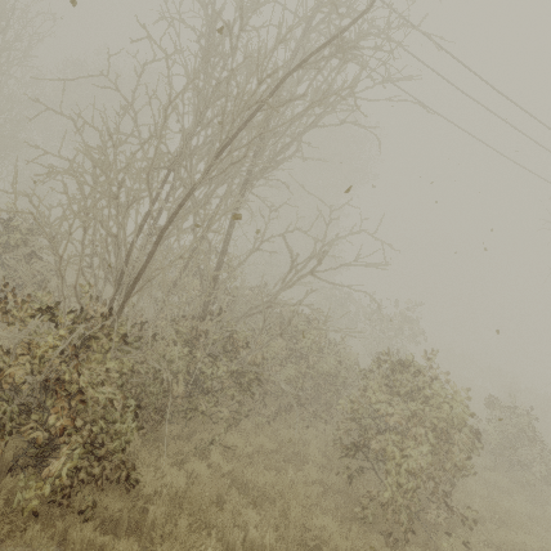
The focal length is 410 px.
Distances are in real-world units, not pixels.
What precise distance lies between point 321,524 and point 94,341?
4689 mm

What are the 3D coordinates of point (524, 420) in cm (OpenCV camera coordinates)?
(813, 459, 1356)

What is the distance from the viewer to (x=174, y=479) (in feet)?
23.0

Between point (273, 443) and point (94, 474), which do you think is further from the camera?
point (273, 443)

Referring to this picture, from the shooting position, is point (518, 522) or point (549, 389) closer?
point (518, 522)

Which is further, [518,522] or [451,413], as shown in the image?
[518,522]

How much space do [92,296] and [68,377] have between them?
3.96 ft

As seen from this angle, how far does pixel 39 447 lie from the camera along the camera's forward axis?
587 centimetres

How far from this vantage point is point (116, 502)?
6217mm

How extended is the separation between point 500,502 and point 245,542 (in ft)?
23.7

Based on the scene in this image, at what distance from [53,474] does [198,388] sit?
12.5 feet

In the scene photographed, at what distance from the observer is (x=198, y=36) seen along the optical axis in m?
8.04

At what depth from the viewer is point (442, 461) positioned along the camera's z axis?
864 centimetres

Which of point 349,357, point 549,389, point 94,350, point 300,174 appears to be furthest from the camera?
point 549,389

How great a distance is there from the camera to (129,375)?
8.21 metres

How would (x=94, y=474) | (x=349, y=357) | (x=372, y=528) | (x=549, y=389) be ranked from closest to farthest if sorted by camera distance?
(x=94, y=474), (x=372, y=528), (x=349, y=357), (x=549, y=389)

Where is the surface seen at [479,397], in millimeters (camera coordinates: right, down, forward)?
(11929, 6875, 24268)

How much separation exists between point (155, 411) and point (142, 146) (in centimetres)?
472

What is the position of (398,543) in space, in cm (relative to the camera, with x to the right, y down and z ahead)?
(233, 489, 822)

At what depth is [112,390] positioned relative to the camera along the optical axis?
5866mm

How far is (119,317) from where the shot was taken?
635 cm

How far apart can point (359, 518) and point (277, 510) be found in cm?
159
